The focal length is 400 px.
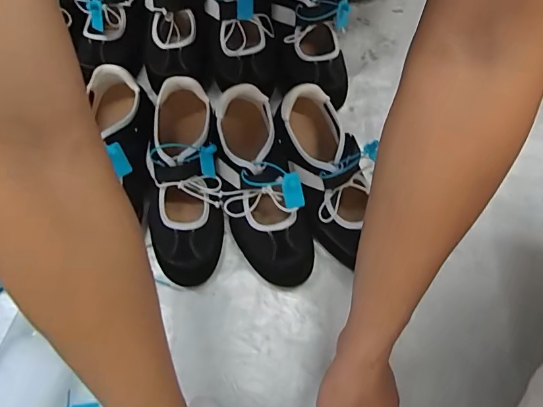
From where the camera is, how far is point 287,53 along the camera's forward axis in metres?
0.562

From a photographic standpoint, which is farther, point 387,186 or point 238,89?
point 238,89

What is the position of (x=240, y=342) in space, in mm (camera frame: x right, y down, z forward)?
(-38, 165, 480)

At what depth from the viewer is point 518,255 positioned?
51.6 centimetres

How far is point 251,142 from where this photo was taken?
50.1cm

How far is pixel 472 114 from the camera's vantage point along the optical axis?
0.252 m

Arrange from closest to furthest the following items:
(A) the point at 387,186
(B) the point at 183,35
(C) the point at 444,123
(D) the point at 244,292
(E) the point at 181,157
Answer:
(C) the point at 444,123 < (A) the point at 387,186 < (E) the point at 181,157 < (D) the point at 244,292 < (B) the point at 183,35

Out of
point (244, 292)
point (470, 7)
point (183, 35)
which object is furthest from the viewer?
point (183, 35)

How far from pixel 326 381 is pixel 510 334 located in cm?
25.2

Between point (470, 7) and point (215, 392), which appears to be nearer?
point (470, 7)

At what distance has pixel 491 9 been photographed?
0.221 metres

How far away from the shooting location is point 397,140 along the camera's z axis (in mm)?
292

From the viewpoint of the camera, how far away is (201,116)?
505 millimetres

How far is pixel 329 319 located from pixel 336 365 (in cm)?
12.9

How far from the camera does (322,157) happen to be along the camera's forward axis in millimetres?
510

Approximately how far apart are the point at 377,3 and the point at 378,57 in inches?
4.14

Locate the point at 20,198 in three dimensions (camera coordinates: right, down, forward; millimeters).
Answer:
(-138, -3, 215)

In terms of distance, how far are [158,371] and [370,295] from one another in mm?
172

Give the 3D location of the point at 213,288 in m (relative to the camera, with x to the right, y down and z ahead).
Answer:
(-0.072, 0.105, 0.495)

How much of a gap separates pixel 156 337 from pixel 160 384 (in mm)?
33

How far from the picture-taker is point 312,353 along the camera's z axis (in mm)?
476

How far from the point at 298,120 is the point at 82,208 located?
31.9 cm

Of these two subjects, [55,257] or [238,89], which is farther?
[238,89]
